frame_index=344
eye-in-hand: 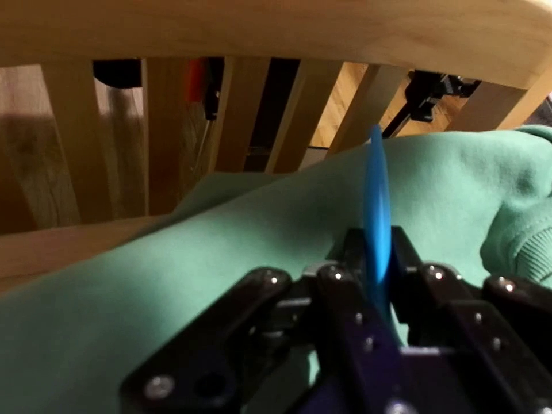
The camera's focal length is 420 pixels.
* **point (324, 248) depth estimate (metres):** 0.169
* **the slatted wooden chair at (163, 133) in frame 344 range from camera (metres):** 0.252
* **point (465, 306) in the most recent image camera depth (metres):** 0.099
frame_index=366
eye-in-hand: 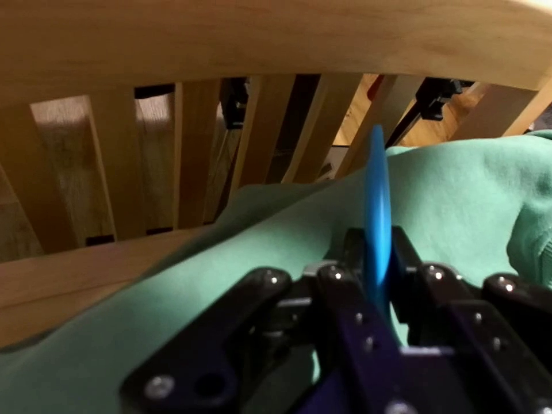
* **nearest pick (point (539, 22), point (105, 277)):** point (105, 277)
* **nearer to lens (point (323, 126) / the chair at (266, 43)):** chair at (266, 43)
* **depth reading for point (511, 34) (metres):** 0.246
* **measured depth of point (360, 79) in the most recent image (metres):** 0.261
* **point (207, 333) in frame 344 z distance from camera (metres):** 0.096
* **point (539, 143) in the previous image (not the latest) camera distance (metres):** 0.206
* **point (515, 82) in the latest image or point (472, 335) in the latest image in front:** point (472, 335) in the latest image
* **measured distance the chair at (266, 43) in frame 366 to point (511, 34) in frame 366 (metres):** 0.150
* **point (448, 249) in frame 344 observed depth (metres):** 0.186
